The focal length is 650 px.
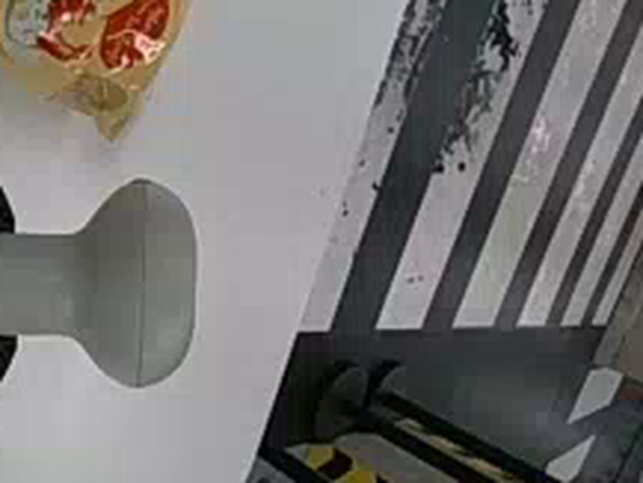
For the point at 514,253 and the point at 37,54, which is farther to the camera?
the point at 514,253

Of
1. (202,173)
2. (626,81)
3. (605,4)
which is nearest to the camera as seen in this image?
(202,173)

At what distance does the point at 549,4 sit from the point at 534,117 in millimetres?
469

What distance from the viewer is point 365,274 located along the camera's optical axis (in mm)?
2277

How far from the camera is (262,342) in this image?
0.574m

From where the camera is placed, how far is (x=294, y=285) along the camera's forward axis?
1.924 ft

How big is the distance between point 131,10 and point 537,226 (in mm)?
3443

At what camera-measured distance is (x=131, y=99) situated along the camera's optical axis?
0.328m

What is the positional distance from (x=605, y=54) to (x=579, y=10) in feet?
1.828

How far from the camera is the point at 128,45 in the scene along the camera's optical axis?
308 millimetres

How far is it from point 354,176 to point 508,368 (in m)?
2.456

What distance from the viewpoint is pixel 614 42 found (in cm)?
345.5

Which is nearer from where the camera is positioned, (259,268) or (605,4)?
(259,268)

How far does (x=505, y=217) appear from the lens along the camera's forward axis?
313.2cm

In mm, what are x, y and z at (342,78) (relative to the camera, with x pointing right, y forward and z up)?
(14, 542, 132)

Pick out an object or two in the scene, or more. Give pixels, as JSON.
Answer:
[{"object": "scanner", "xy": [137, 282]}]

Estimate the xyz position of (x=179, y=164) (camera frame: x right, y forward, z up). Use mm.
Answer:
(-96, 428, 52)

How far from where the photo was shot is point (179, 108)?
41.3 cm
